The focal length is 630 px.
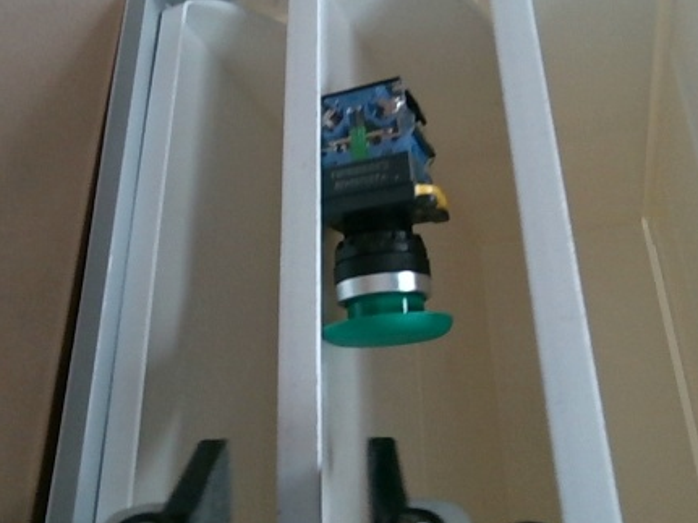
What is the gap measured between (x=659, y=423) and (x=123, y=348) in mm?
356

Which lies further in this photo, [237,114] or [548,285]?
[237,114]

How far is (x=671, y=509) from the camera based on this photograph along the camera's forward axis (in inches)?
15.68

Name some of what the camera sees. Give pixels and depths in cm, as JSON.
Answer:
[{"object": "green button", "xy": [379, 230], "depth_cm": 18.3}, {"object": "drawer", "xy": [302, 263], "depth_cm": 17.7}]

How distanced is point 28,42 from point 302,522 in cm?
17.4

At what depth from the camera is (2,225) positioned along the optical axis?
0.188 metres

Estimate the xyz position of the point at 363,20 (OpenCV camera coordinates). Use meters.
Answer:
(0.006, -0.096, 0.247)

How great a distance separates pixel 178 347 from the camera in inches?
8.72

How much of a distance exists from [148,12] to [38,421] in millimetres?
161

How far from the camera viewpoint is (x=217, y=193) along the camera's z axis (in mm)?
249

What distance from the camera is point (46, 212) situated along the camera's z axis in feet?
0.670

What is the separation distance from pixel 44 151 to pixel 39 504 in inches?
4.42

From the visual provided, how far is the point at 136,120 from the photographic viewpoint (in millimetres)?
234

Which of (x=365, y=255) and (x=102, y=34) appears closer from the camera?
(x=365, y=255)

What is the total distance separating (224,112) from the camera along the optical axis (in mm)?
261

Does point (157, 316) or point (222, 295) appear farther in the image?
point (222, 295)

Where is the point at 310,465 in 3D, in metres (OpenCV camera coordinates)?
(-0.010, 0.051, 0.159)

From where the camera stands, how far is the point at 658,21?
0.850 ft
